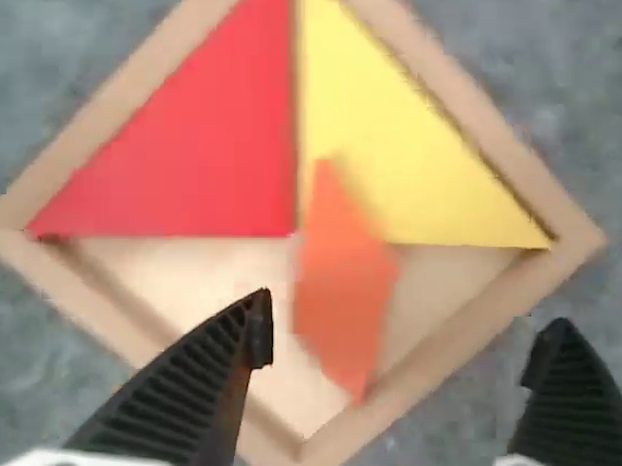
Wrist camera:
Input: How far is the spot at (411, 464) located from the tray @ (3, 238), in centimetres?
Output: 14.0 centimetres
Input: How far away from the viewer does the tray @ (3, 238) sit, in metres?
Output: 0.130 metres
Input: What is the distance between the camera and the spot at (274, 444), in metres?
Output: 0.149 metres
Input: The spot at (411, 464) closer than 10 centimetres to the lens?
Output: no
